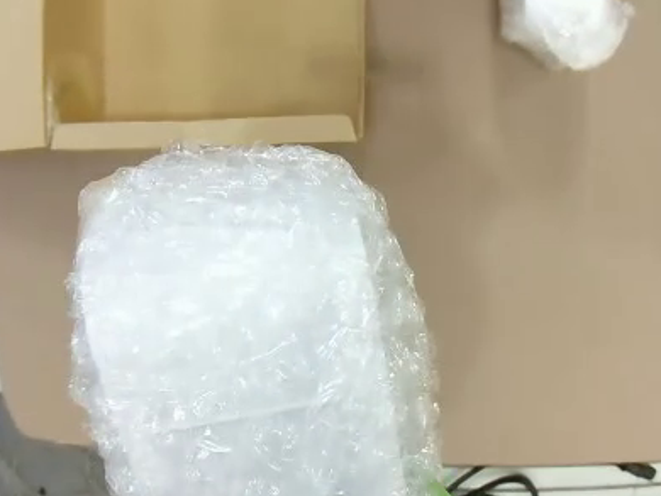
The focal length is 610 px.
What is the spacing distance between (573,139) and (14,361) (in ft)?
1.519

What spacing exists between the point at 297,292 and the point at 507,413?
39.0cm

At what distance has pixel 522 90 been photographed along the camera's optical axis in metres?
0.394

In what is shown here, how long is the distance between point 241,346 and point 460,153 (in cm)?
34.0

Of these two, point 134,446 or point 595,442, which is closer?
point 134,446

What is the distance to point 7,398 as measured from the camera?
46.6 cm

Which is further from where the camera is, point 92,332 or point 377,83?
point 377,83

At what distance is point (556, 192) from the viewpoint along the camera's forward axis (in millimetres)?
404

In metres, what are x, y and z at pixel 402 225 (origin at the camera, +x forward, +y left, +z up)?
(0.416, -0.049, 0.015)

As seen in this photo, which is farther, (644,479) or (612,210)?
(644,479)

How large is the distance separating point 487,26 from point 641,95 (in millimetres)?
119

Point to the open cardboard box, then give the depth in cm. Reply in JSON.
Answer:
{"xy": [199, 5], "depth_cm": 39.5}

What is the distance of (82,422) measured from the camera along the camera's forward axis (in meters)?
0.463

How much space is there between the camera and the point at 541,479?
1.925 feet

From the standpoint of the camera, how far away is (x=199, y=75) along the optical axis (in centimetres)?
40.3

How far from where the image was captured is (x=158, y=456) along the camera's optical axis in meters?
0.090

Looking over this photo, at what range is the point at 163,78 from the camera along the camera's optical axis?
405 mm

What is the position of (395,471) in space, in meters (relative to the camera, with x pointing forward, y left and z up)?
(0.099, -0.011, -0.037)
